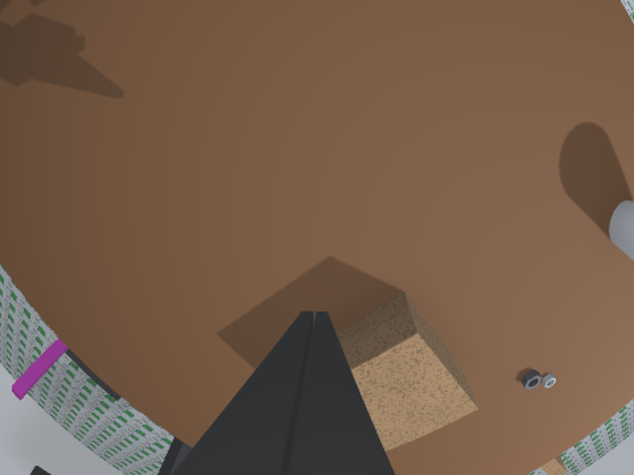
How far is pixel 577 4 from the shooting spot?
6.83 inches

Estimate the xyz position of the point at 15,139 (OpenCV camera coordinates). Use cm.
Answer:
(-42.5, -13.5, 27.6)

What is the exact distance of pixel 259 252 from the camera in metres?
0.299

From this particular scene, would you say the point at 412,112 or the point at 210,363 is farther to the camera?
the point at 210,363

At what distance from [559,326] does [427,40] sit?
14.53 inches

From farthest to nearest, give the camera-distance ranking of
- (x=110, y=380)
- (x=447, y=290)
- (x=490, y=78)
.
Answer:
(x=110, y=380), (x=447, y=290), (x=490, y=78)

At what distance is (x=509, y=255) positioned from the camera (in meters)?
0.277

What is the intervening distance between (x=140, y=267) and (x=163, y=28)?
0.837 feet

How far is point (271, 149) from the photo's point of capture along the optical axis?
263 mm

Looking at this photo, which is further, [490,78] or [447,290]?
[447,290]

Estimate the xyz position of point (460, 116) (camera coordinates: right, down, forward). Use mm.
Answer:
(123, -106, 238)

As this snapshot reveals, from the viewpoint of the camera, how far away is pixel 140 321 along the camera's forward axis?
13.71 inches

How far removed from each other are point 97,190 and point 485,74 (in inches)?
16.26

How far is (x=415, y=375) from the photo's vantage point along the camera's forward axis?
253mm

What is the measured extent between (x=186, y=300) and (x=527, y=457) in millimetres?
693

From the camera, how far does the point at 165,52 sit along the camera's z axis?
0.775ft

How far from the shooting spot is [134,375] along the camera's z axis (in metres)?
0.392
